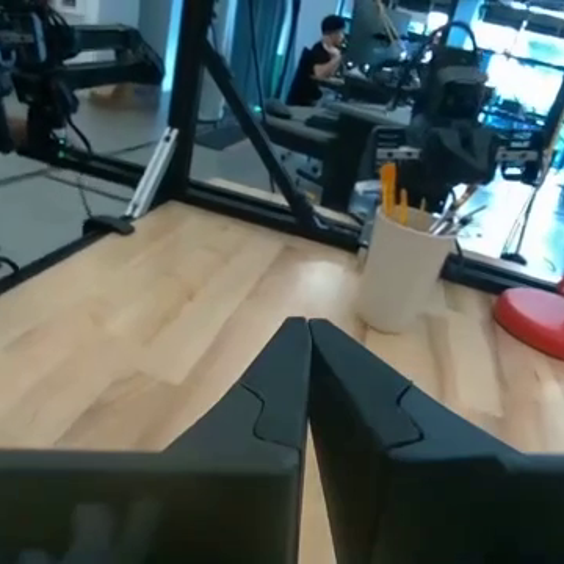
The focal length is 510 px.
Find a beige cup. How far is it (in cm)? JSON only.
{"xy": [406, 253], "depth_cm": 50.0}
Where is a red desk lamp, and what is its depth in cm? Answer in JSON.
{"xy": [553, 320], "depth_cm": 61.4}
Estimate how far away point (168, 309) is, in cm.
50.3
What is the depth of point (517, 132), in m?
0.547
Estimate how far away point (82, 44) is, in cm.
78.5
